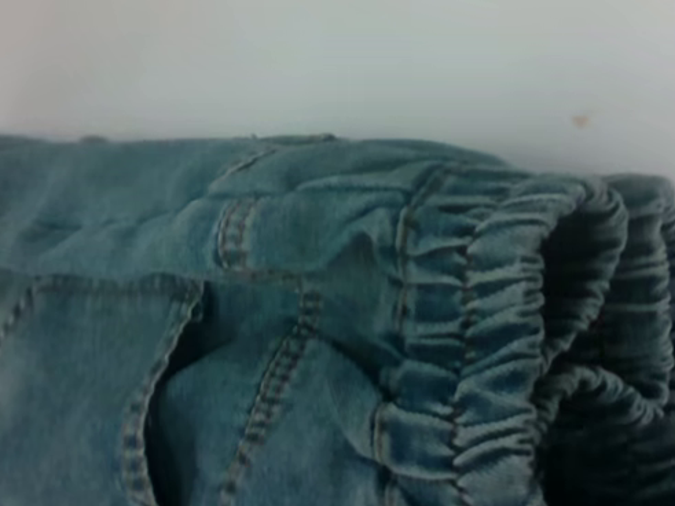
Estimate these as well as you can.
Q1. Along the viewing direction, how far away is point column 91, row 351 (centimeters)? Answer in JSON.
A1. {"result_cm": 28.4}

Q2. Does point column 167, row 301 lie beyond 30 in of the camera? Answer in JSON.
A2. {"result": false}

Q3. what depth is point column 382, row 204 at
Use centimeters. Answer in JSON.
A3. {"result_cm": 20.3}

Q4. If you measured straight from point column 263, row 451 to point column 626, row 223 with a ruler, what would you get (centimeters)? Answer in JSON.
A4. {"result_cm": 10.8}

